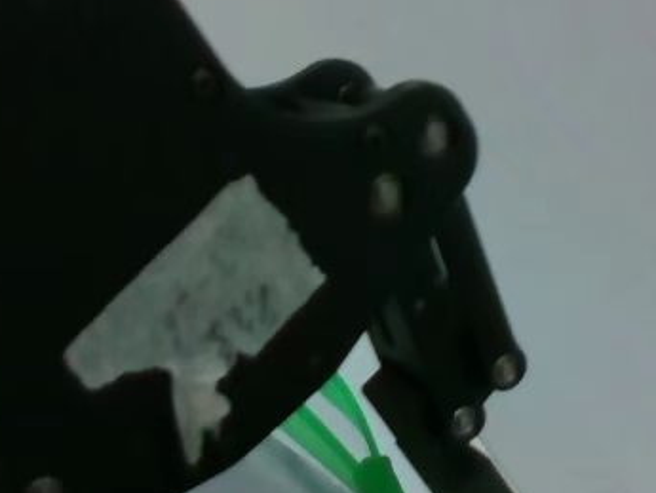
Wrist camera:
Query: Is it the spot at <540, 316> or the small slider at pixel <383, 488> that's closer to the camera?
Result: small slider at pixel <383, 488>
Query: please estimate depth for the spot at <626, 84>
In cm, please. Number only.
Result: 40.8
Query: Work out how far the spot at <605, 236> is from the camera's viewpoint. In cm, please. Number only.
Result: 41.7
